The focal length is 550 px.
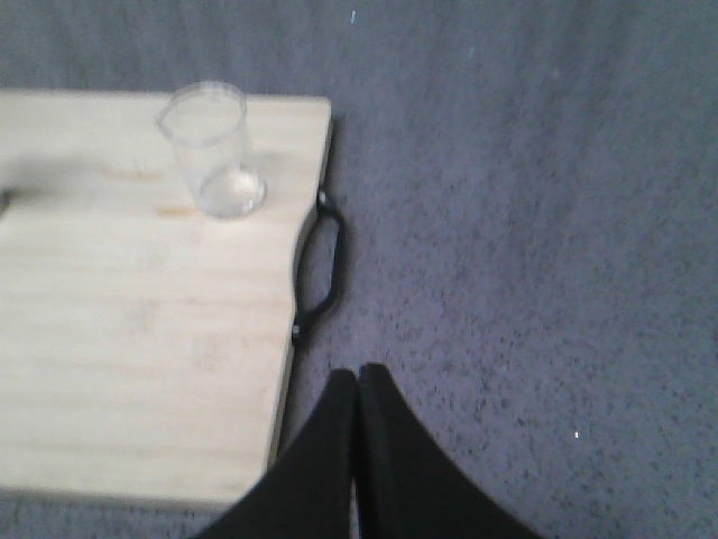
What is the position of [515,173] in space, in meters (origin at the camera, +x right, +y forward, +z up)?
(0.106, 0.385, 0.059)

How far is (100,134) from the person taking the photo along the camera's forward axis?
406 mm

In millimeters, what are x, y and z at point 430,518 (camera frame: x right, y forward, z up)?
(8, 64, -30)

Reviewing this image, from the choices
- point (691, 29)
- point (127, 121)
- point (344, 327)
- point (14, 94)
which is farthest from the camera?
point (691, 29)

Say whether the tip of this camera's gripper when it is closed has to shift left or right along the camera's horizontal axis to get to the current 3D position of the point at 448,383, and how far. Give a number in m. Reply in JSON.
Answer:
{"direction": "right", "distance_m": 0.044}

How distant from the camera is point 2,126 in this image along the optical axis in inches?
16.51

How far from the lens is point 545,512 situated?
0.808 ft

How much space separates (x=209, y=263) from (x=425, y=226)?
138 mm

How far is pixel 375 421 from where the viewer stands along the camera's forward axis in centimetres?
8.9

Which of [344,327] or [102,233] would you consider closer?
[344,327]

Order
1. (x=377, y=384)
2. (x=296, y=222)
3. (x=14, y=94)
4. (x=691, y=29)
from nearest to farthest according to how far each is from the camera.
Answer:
1. (x=377, y=384)
2. (x=296, y=222)
3. (x=14, y=94)
4. (x=691, y=29)

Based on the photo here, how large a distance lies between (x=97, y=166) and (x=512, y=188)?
0.286 metres

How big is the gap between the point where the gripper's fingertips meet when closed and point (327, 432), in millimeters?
32

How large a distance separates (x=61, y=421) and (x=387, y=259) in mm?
193

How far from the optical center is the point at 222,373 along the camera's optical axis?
27.7cm

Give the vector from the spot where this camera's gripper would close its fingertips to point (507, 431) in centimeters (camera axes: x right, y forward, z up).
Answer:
(7.0, 15.2, -5.3)

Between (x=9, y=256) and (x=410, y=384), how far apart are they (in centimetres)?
25.2

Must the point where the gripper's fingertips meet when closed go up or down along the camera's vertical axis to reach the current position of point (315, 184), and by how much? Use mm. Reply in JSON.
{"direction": "up", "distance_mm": 80}

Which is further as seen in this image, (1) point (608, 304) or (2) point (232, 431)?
(1) point (608, 304)

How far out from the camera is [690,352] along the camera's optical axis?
0.292 m

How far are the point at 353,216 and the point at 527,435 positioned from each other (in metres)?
0.173

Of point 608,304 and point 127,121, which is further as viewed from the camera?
point 127,121

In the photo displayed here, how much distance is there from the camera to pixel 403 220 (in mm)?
361

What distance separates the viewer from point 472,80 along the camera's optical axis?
1.497ft

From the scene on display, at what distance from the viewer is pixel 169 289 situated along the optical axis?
0.313 metres

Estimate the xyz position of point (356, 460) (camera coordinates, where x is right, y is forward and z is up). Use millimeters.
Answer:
(-1, 90, -33)

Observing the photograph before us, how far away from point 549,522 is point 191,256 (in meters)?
0.234
